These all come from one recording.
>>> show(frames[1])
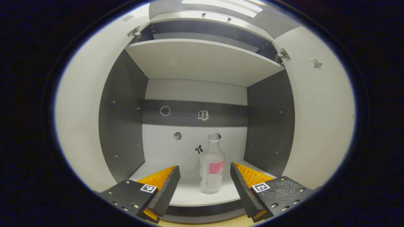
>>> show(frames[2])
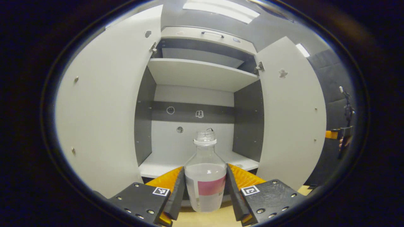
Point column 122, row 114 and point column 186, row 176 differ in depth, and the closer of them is point column 186, row 176.
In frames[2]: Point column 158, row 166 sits 13.0 inches from the camera.
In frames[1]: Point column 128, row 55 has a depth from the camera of 7.6 inches.
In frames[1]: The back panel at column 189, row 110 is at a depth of 16.6 inches.
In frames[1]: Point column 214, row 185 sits 8.1 inches from the camera.
